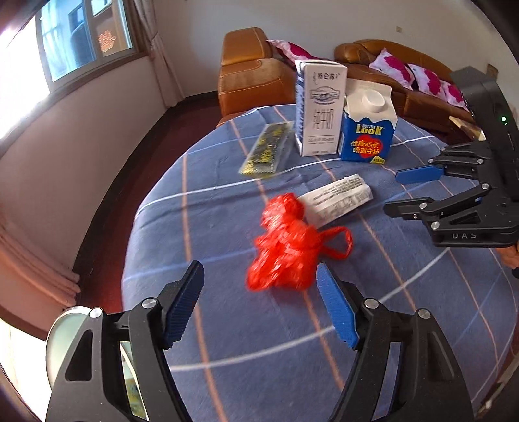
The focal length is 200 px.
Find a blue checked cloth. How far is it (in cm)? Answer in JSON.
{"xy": [227, 341], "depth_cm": 12.9}
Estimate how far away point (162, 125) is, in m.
1.82
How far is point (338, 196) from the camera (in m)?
0.19
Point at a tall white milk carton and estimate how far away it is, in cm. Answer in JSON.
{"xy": [319, 110], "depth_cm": 21.4}
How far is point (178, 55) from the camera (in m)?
1.61
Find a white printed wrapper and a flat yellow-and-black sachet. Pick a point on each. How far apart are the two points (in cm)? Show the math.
White printed wrapper: pixel (337, 200), depth ≈ 19.0 cm
Flat yellow-and-black sachet: pixel (268, 148), depth ≈ 25.6 cm
Difference in the image plane ≈ 9.9 cm
Depth difference = 25.6 - 19.0 = 6.6 cm
Distance = sqrt(difference in the image plane^2 + depth difference^2) = sqrt(9.9^2 + 6.6^2) = 11.9 cm
